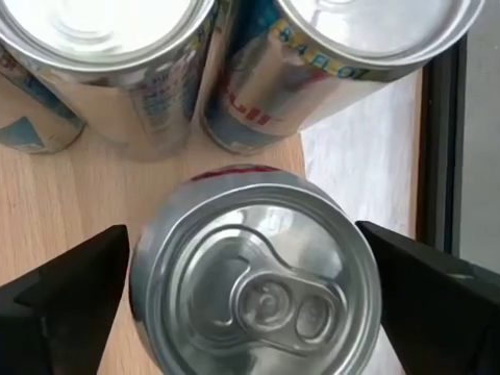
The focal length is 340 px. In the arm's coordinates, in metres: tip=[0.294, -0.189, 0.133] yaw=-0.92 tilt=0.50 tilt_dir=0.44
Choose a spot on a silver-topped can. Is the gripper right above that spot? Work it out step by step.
Silver-topped can: at (257, 276)
Where the gripper would land: (234, 244)
Error right in the picture ≈ -0.002 m
Error up in the picture ≈ -0.006 m
Picture right, in the arm's axes = (cos(yaw), sin(yaw)) = (cos(-0.92), sin(-0.92)) = (0.606, -0.796)
Picture up, in the arm's axes = (-sin(yaw), cos(yaw)) = (0.796, 0.606)
Move = error right · picture right + error up · picture up = -0.002 · (0.606, -0.796) + (-0.006) · (0.796, 0.606) = (-0.006, -0.002) m
New position = tip + move = (0.294, -0.189) + (-0.006, -0.002) = (0.288, -0.191) m
Distance to move = √((-0.006)² + (-0.002)²) = 0.006 m
Lined up (within 0.02 m)? 0.006 < 0.02, so yes
